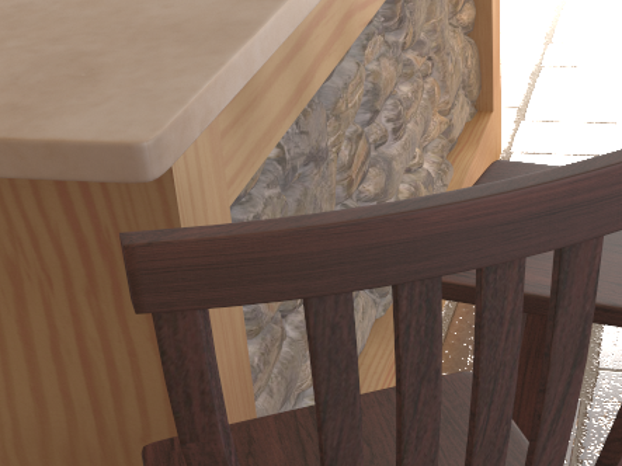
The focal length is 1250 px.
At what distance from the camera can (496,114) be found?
3920 millimetres

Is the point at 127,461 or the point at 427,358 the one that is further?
the point at 127,461

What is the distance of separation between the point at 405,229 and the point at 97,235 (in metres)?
0.85

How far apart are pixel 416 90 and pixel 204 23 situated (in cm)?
170

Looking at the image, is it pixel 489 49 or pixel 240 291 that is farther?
pixel 489 49

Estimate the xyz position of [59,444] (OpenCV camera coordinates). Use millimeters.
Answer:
(-350, 294, 1721)

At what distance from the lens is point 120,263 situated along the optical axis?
1547 mm

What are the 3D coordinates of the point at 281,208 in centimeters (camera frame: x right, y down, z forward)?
(-5, -4, 201)

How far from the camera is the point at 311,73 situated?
198 cm

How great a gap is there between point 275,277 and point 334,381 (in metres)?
0.09

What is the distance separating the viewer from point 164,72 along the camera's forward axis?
3.95 feet

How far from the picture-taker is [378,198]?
269cm

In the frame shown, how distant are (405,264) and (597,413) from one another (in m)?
2.12

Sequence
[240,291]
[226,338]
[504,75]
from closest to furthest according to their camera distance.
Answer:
[240,291] < [226,338] < [504,75]

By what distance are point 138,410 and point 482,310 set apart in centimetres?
94

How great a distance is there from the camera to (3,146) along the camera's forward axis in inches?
42.9

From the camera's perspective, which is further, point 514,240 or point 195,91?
point 195,91

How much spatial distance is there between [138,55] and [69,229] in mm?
358

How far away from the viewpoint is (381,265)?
76cm

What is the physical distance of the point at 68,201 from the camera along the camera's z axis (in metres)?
1.53

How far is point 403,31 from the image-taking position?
9.26 ft

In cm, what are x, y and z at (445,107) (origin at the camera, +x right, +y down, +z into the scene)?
(36, -34, 339)

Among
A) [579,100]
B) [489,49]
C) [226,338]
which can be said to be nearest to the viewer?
[226,338]
